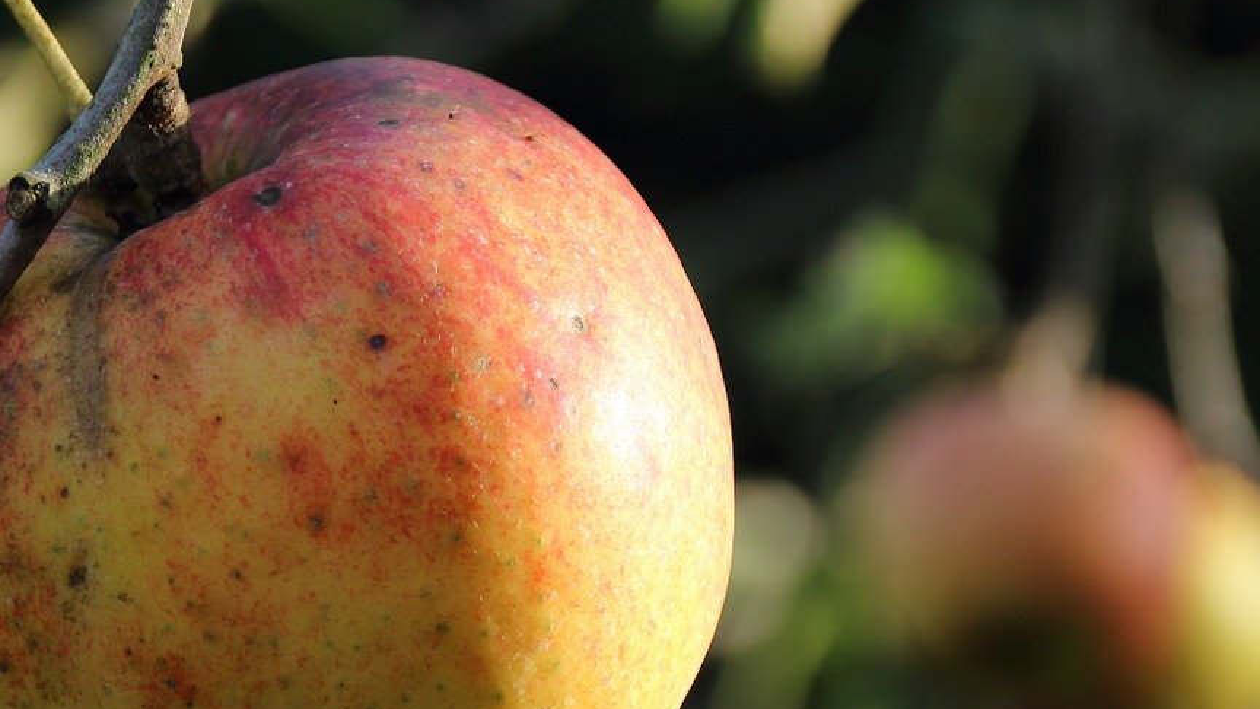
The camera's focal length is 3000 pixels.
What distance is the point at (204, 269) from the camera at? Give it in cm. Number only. 25.4
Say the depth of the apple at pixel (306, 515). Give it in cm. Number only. 25.0
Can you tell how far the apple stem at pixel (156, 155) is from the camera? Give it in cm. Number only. 26.4
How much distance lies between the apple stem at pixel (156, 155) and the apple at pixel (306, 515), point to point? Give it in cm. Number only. 3.7
